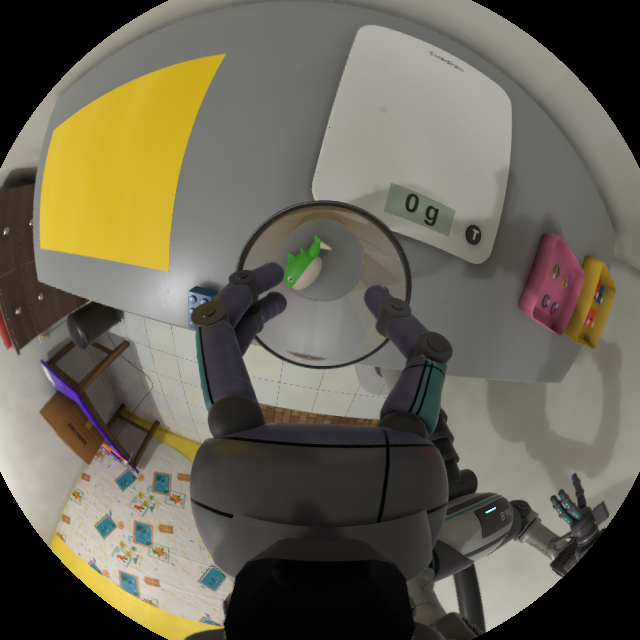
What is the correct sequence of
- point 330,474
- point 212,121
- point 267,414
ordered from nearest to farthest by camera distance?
point 330,474, point 212,121, point 267,414

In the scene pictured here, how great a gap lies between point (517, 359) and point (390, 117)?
1.167 ft

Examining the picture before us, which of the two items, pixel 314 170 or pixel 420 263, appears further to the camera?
pixel 420 263

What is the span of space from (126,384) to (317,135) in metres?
2.304

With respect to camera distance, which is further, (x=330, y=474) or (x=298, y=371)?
(x=298, y=371)

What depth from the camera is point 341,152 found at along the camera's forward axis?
0.119m

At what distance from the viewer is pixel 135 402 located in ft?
4.777

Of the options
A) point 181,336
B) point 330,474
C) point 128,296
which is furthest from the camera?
point 181,336

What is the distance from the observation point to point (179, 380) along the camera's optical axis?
1261mm

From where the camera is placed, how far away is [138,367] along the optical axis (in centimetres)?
123.4

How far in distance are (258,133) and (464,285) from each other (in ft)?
0.777

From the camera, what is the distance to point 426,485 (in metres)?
0.026

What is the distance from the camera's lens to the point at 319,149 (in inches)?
5.17

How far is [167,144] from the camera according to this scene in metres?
0.115

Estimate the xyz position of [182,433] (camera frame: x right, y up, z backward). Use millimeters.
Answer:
(-1369, -1130, -1605)

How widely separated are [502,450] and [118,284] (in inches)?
46.87

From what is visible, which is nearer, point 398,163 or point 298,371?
point 398,163

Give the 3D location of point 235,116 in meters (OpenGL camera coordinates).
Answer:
(-0.072, 0.174, -0.112)

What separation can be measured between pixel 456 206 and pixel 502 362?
0.788 ft

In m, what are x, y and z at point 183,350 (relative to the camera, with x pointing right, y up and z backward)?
(-0.856, -0.191, -1.141)

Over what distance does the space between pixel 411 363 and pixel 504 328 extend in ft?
0.832

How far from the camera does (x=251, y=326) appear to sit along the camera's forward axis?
0.080m

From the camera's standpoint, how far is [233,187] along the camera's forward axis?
0.471 ft
